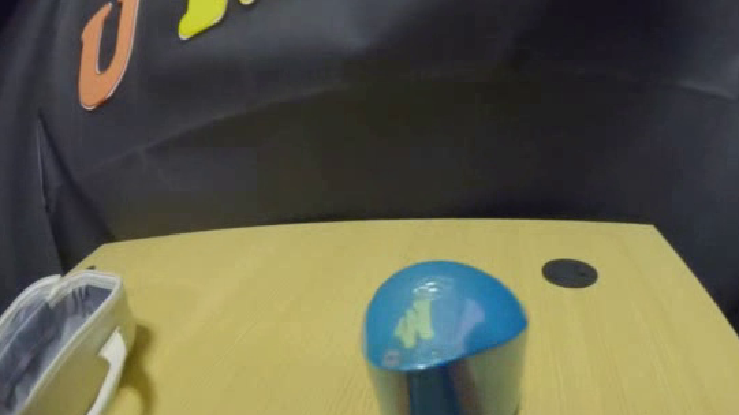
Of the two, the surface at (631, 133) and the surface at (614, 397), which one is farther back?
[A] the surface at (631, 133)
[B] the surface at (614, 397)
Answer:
A
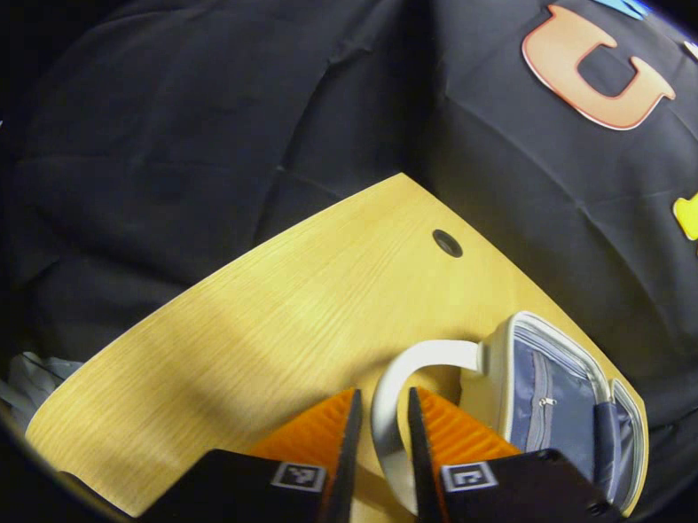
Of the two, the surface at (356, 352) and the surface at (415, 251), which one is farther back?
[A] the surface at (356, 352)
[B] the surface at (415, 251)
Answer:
B
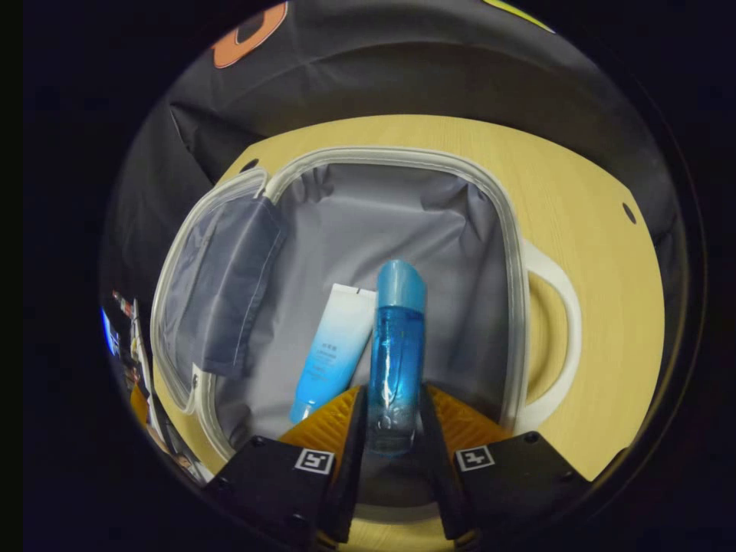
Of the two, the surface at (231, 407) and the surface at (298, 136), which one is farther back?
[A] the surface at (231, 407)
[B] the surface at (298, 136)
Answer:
B
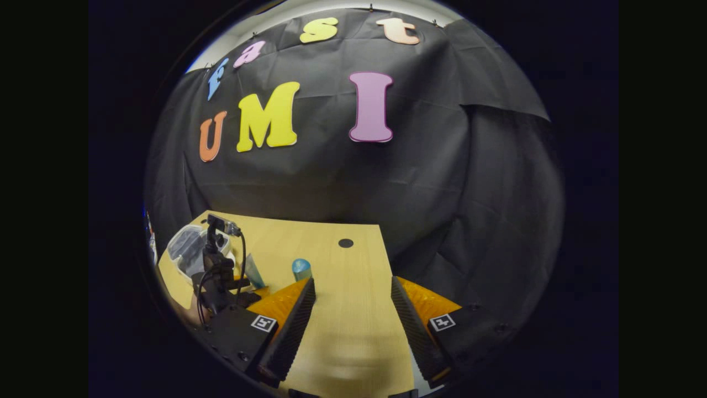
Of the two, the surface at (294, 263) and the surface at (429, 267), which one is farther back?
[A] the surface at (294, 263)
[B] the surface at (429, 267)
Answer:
B
